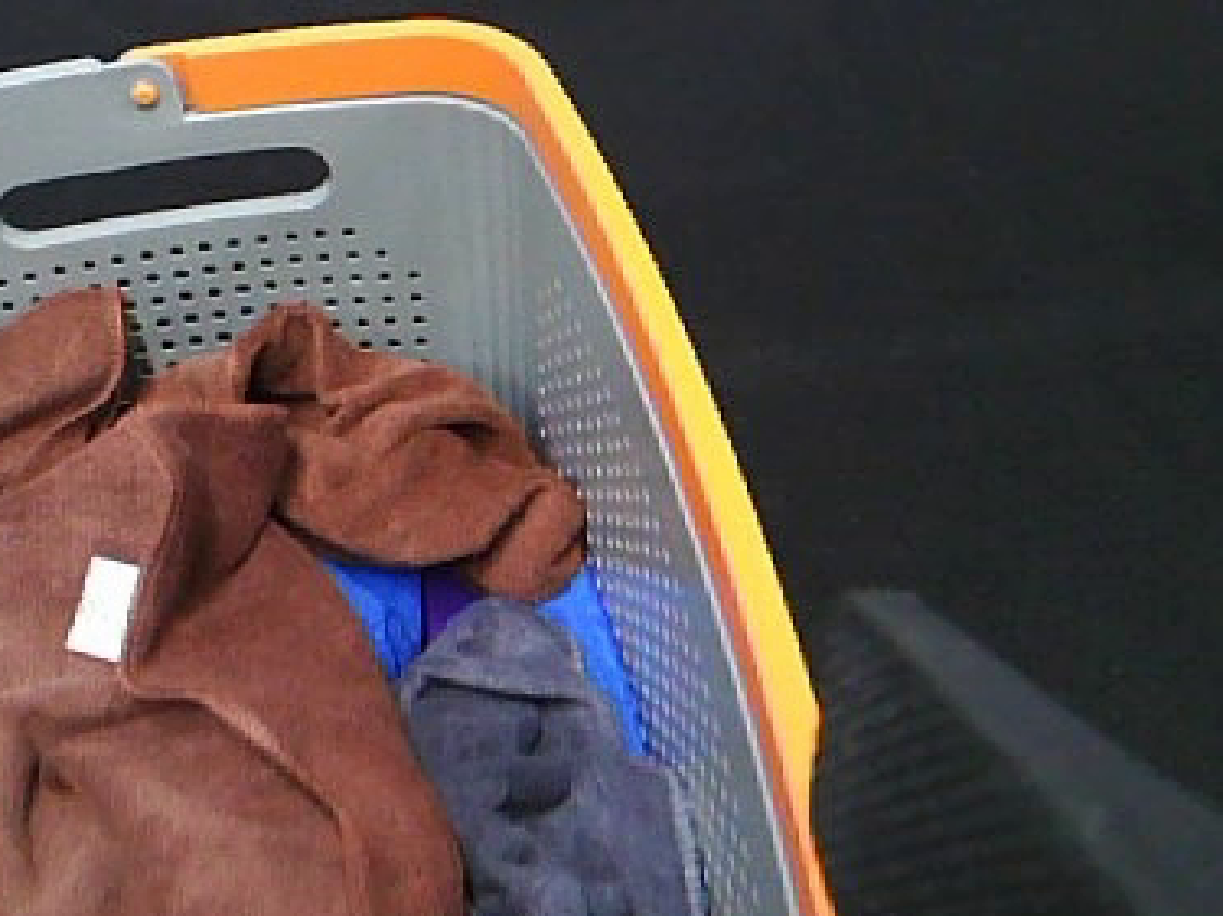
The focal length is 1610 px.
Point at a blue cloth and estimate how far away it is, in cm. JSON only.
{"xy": [379, 614], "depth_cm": 50.5}
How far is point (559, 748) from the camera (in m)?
0.449
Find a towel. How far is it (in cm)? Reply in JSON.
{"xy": [203, 757], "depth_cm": 41.4}
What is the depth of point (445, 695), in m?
0.470
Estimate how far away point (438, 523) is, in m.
0.508
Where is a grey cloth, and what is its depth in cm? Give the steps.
Position in the image: (578, 888)
Edges: (475, 897), (686, 856)
Span in the image = √((686 - 475)² + (897 - 856)²) = 215 px
Physical span ≈ 5.4 cm
Distance = focal length × physical span / span in the image = 1610 × 5.4 / 215 = 40.4 cm
